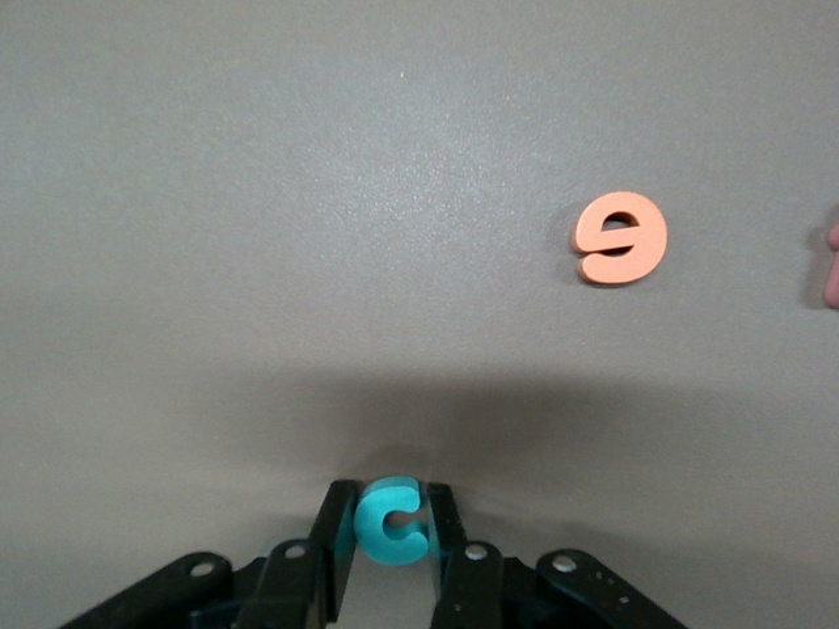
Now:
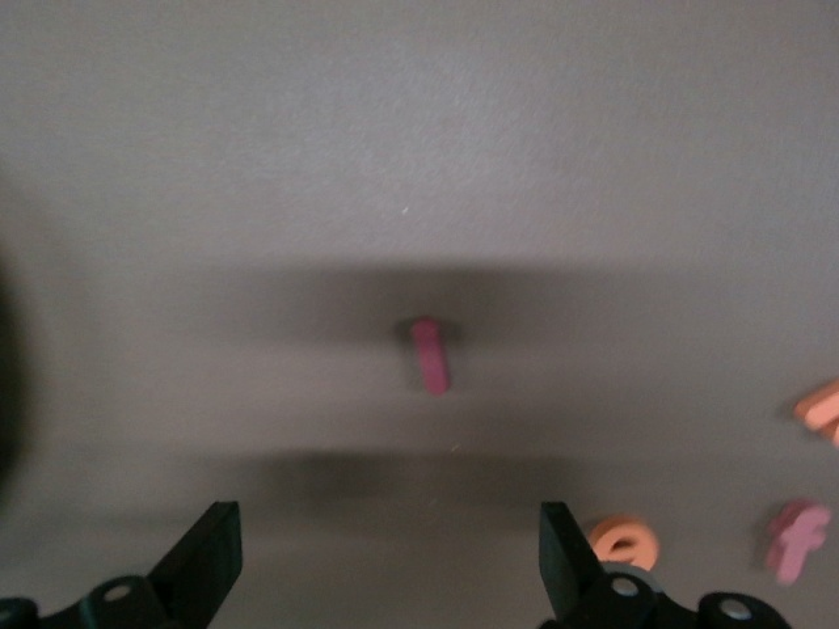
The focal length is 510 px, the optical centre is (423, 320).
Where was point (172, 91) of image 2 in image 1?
out of view
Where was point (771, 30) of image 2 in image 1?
out of view
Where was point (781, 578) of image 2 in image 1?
out of view
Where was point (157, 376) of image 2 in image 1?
out of view
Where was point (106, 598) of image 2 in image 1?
on the gripper
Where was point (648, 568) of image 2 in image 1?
[653, 264]
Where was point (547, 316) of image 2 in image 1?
out of view
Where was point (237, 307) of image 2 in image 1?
out of view
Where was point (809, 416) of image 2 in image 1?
out of view
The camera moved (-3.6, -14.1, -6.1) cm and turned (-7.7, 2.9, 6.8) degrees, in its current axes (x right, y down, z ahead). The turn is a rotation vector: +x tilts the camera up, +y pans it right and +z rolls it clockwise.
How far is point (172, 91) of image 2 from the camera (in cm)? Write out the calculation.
Same point in image 1: out of view, so can't triangulate
Depth by eye ≈ 17.4 cm
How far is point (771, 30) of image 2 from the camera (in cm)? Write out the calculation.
Same point in image 1: out of view, so can't triangulate
Depth by eye ≈ 17.1 cm
